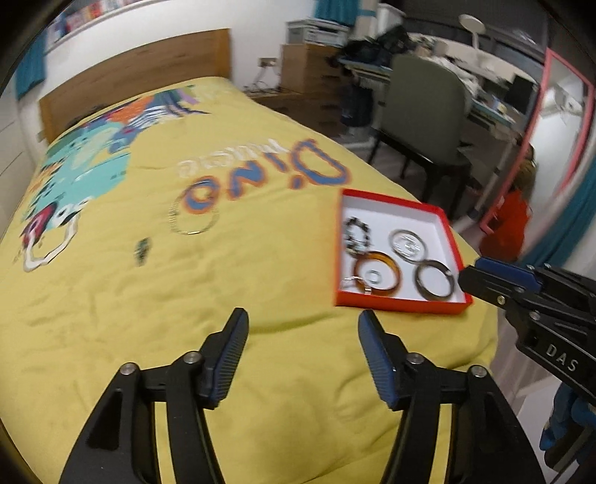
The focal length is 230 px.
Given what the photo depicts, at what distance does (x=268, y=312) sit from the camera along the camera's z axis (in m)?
0.265

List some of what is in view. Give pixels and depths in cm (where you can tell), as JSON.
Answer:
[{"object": "amber bangle", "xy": [377, 278]}, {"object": "dark bangle", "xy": [435, 280]}, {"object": "dark beaded bracelet", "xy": [357, 233]}, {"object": "bedspread", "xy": [149, 298], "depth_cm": 25.4}, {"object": "red box", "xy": [402, 303], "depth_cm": 25.8}, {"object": "thin chain", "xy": [192, 222]}]

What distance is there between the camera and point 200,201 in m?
0.384

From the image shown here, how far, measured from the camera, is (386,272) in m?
0.320

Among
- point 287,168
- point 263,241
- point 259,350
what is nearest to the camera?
point 259,350

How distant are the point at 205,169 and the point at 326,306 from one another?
0.399 metres

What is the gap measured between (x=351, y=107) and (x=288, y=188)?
4.715 ft

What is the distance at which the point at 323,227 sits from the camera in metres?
0.364

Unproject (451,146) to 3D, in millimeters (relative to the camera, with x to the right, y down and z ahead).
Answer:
(622, -450, 734)

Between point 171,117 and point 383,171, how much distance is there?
53.88 inches

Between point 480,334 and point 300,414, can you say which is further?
point 480,334

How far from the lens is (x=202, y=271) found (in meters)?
0.291

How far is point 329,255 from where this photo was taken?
331 mm

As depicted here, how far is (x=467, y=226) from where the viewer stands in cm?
118.5

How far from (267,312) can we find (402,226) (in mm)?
278

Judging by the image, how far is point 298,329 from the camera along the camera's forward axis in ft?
0.847

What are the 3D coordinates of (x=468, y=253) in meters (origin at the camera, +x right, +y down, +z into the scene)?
(0.329, -0.001, 0.369)

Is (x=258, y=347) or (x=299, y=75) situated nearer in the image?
(x=258, y=347)
